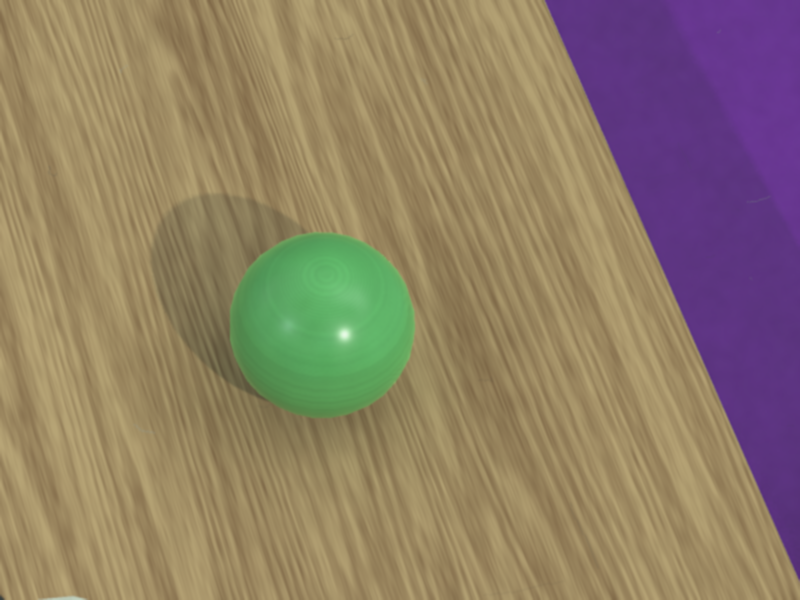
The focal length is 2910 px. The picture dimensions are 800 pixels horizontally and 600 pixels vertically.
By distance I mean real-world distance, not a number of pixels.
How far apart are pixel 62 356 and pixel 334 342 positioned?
0.10 metres

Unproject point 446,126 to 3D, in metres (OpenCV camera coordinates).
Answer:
(0.015, -0.058, 0.968)

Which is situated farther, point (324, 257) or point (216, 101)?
point (216, 101)

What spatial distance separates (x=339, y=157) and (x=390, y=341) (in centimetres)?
10.7

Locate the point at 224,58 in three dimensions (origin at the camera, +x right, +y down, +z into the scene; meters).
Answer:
(-0.059, -0.081, 0.977)

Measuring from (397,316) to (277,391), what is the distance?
0.04 metres

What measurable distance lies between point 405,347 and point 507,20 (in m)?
0.16

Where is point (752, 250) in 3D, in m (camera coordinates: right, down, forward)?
(0.220, -0.031, 1.814)

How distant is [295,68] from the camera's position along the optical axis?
0.98 metres

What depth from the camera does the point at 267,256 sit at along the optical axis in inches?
34.60

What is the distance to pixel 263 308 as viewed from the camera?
86.7 centimetres

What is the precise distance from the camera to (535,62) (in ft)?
3.23

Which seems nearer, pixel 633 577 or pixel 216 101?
pixel 633 577

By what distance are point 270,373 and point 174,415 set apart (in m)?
0.05

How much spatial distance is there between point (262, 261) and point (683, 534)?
153mm

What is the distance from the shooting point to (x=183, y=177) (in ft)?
3.12

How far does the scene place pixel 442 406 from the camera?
909 millimetres

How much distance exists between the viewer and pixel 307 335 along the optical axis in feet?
2.82

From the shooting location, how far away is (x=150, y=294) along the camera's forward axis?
36.40 inches

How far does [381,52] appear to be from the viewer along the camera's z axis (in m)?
0.98
